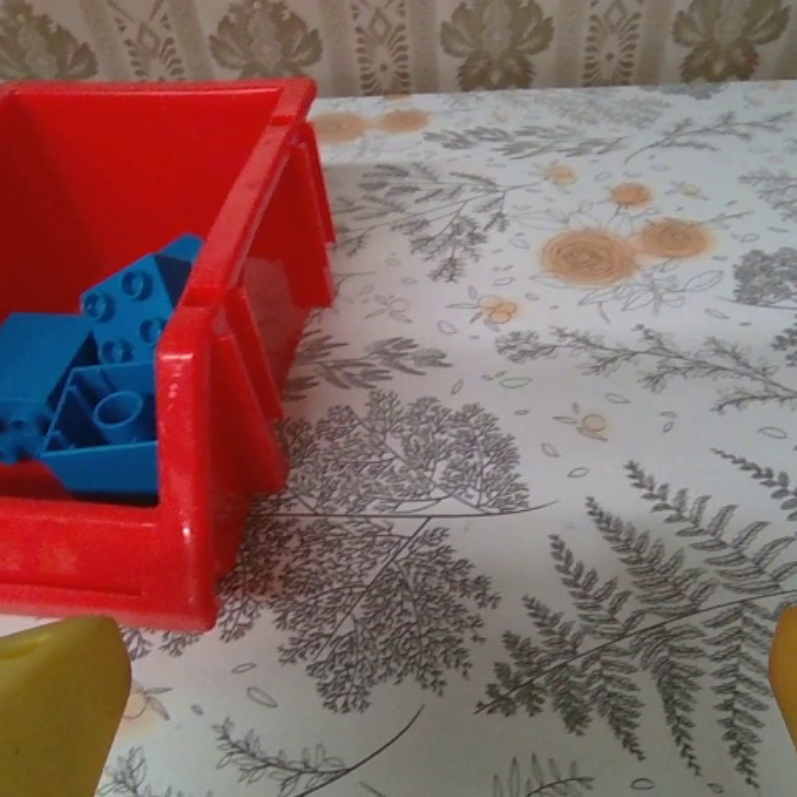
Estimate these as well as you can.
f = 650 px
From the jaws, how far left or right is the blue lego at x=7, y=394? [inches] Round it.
From here, 5 in to the left.
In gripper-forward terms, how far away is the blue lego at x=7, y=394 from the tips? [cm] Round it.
11 cm along the approach axis.
